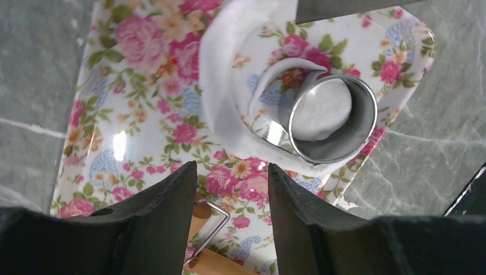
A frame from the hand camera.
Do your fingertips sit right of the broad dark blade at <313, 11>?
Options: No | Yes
No
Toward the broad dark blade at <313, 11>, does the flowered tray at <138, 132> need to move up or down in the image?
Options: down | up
up
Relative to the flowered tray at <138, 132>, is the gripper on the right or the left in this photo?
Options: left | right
right
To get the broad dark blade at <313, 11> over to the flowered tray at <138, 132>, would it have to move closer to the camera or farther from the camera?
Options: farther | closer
farther
